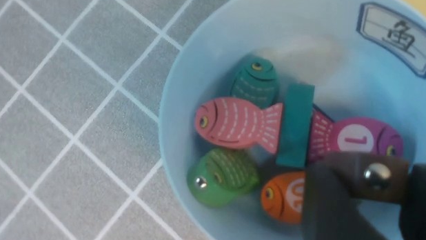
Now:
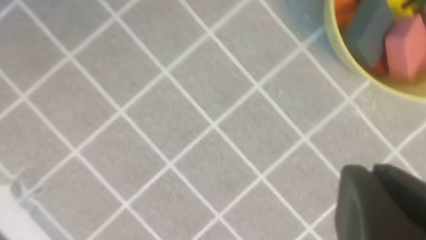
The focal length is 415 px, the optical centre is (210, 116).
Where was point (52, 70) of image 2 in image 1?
out of view
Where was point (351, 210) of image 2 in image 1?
on the gripper
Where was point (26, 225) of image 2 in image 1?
out of view
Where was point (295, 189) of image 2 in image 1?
out of view
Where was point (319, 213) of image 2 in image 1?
out of view
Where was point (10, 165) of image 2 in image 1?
out of view
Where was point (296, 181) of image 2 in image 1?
out of view
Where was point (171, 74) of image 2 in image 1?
out of view
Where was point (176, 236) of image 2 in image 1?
out of view
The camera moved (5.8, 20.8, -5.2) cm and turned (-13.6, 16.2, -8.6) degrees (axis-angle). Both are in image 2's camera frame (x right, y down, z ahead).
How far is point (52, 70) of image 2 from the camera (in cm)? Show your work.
Match in image 1: out of view, so can't triangulate
Depth ~ 27.6 cm
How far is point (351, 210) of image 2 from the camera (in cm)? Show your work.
Match in image 1: it moves with the camera, so can't triangulate
Depth ~ 10.5 cm
